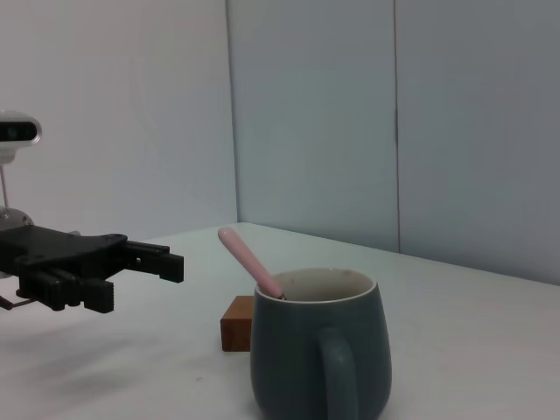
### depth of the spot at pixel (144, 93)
90.0 cm

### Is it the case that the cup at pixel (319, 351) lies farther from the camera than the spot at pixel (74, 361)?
no

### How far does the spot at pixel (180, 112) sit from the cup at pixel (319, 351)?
72.9 cm

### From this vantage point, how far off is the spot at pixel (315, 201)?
88.3 cm

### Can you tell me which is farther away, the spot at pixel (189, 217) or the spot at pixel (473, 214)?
the spot at pixel (189, 217)

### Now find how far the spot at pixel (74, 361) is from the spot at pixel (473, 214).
47.9 cm

